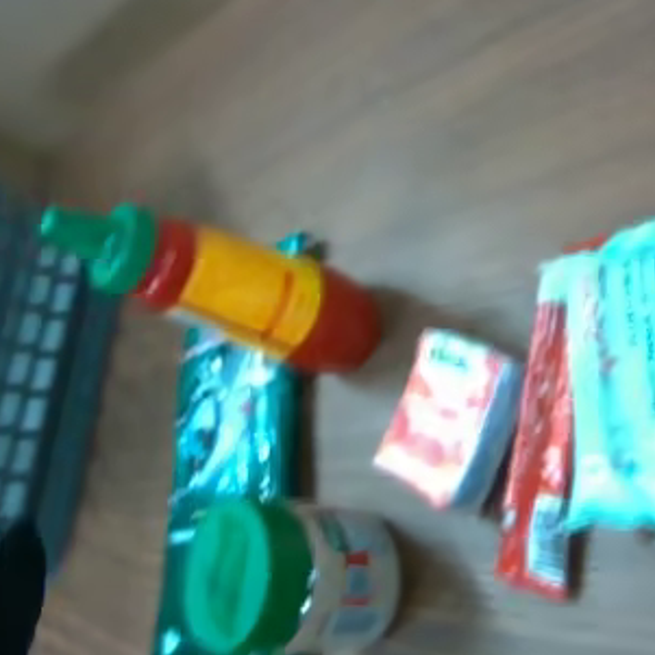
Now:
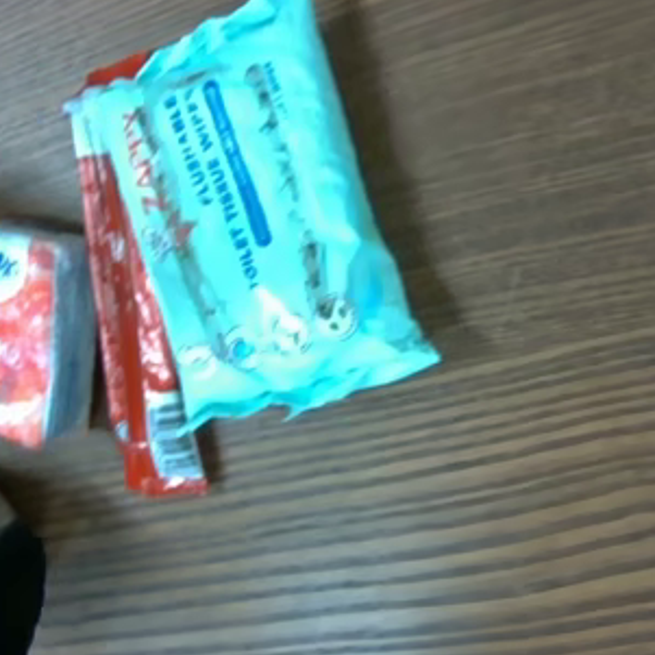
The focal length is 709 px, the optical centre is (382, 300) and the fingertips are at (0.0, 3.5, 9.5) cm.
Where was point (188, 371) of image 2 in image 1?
[583, 473]
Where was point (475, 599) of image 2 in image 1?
out of view
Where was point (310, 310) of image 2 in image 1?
out of view
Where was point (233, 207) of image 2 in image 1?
out of view
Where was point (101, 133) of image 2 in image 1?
[563, 283]
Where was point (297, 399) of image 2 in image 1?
out of view
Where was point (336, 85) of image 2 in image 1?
out of view
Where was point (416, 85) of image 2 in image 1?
out of view
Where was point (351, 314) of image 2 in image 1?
out of view
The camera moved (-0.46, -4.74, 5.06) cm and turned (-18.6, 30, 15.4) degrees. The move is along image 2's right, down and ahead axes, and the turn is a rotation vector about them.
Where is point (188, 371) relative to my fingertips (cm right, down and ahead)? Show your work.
Same point in image 1: (583, 473)
Lens distortion: small
Corrected for the turn = (583, 473) rotated by (18.6, -30, -15.4) degrees = (210, 229)
Disparity in y = 229 - 371 = -142 px
Pixels from centre = 229 - 300 = -71 px
Depth = (focal length × move down - pixels from centre × move ahead) / disparity = (709 × (-4.74) - (-71) × 5.06) / (-142) = (-3360.66 - (-359.26)) / (-142) = -3001.4 / (-142) = 21.1 cm
Right of the camera = (x - centre x) × depth / focal length = (188 - 382) × 21.1 / 709 = -5.8 cm
Down from the camera = (y - centre y) × depth / focal length = (371 - 300) × 21.1 / 709 = 2.1 cm
From the fingertips = (right, down, depth) - fingertips = (-5.8, 2.1, 21.1) - (0.0, 3.5, 9.5) = (-5.8, -1.4, 11.6) cm
Is that point where the fingertips would close? no
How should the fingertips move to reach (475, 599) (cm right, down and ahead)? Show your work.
Same point in image 1: out of view, so can't triangulate
Depth ≈ 23.0 cm
Right of the camera = (x - centre x) × depth / focal length = (475 - 382) × 23.0 / 709 = 3.0 cm
Down from the camera = (y - centre y) × depth / focal length = (599 - 300) × 23.0 / 709 = 9.7 cm
From the fingertips = (right, down, depth) - fingertips = (3.0, 9.7, 23.0) - (0.0, 3.5, 9.5) = (3.0, 6.2, 13.5) cm
Is that point where the fingertips would close? no
